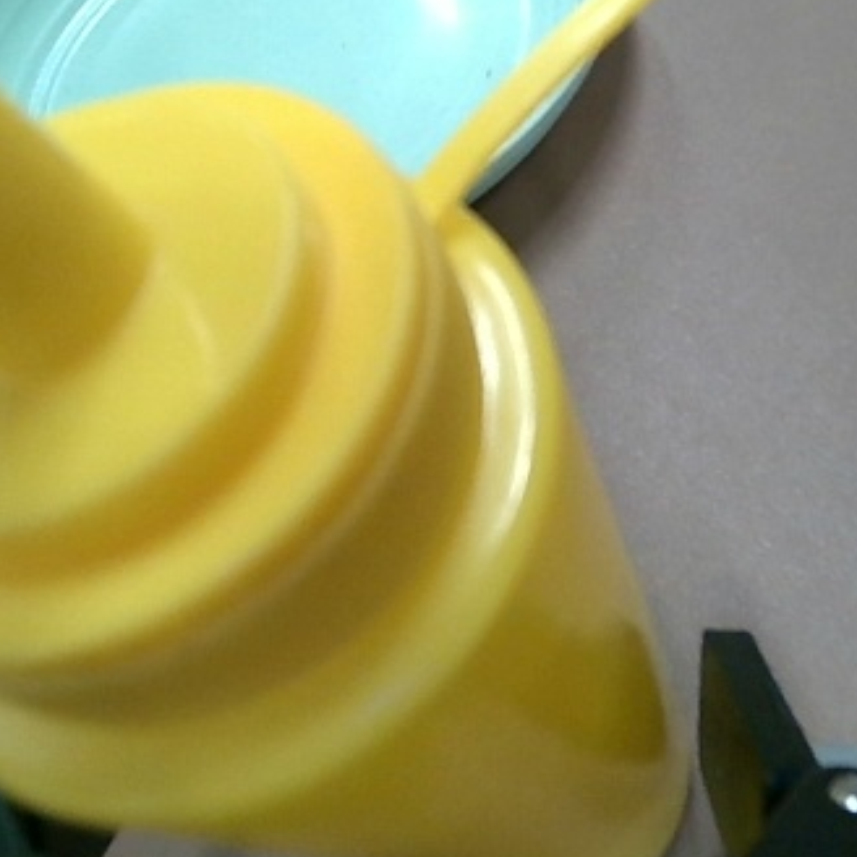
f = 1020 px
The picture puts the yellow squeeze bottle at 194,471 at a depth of 5 centimetres.
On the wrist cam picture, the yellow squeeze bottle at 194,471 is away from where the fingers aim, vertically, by 6 centimetres up.
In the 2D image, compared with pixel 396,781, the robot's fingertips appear higher.
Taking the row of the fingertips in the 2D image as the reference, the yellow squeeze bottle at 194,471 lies above it.
